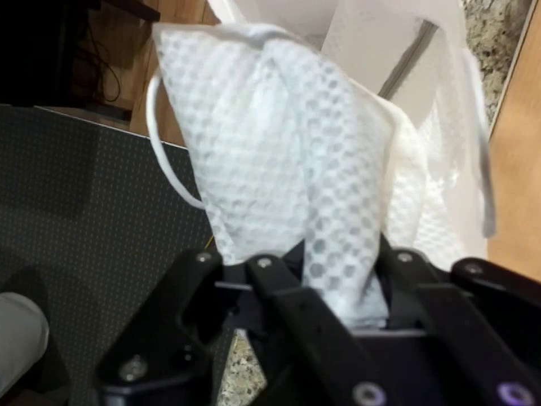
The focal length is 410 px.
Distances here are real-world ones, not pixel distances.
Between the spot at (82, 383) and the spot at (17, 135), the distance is 105 cm.
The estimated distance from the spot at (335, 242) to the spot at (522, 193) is 49 cm.
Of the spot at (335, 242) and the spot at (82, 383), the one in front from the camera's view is the spot at (335, 242).
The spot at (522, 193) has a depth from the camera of 52 cm.
